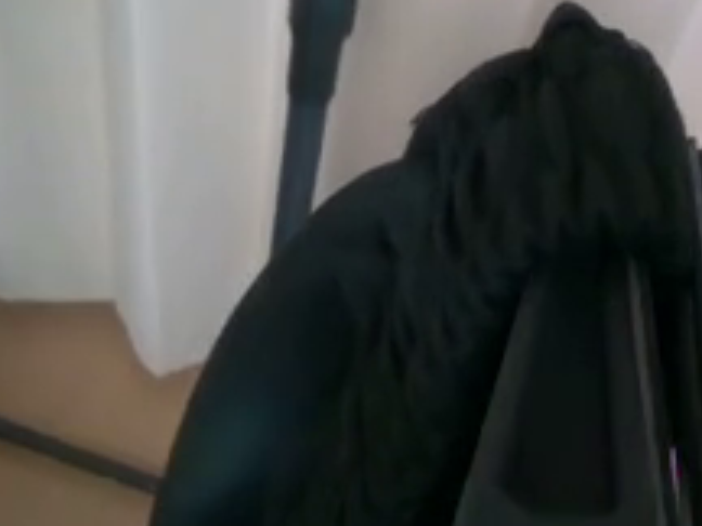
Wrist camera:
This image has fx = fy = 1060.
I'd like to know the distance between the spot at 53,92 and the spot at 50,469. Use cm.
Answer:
roughly 43.7 centimeters
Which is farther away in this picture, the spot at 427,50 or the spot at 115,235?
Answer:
the spot at 115,235
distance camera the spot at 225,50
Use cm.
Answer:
roughly 101.0 centimeters
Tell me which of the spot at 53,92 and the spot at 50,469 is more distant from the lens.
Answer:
the spot at 50,469
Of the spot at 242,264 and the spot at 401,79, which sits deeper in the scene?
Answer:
the spot at 242,264
